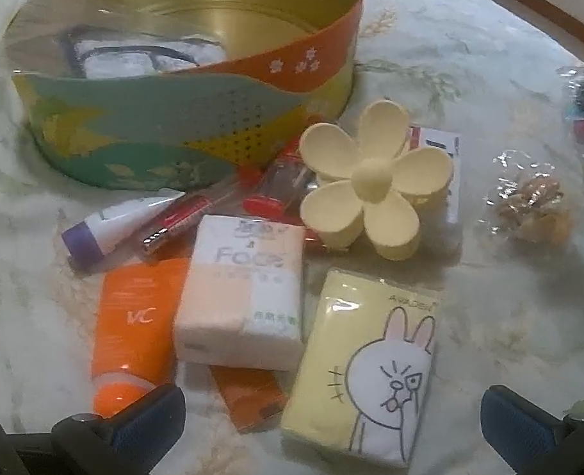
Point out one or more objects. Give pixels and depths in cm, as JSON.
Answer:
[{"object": "orange tube", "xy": [134, 318], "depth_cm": 21.6}, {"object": "white tissue pack", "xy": [243, 299], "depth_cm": 20.1}, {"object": "rabbit tissue pack", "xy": [364, 363], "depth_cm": 18.8}, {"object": "purple-capped tube", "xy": [114, 231], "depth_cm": 24.9}]

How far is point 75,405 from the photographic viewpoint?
0.654 ft

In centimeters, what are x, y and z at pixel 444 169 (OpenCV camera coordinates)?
(7.1, -3.3, 21.7)

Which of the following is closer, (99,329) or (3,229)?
(99,329)

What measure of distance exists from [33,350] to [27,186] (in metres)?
0.12

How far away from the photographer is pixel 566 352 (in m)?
0.22

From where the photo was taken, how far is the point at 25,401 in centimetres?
19.7

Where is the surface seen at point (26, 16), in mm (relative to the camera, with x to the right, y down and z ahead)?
(-206, -171, 297)

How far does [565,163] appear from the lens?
0.994ft

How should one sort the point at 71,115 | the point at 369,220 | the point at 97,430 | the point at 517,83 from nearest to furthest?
the point at 97,430 → the point at 369,220 → the point at 71,115 → the point at 517,83

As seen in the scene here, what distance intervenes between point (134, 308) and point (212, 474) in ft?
0.28

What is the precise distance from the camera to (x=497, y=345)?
0.22 m

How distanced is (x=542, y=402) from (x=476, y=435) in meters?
0.04

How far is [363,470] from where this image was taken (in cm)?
18.4

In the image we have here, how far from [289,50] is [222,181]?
8.9 cm

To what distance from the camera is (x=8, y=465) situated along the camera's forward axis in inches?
2.69

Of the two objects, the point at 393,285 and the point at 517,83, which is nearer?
the point at 393,285

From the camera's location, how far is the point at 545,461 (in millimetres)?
70
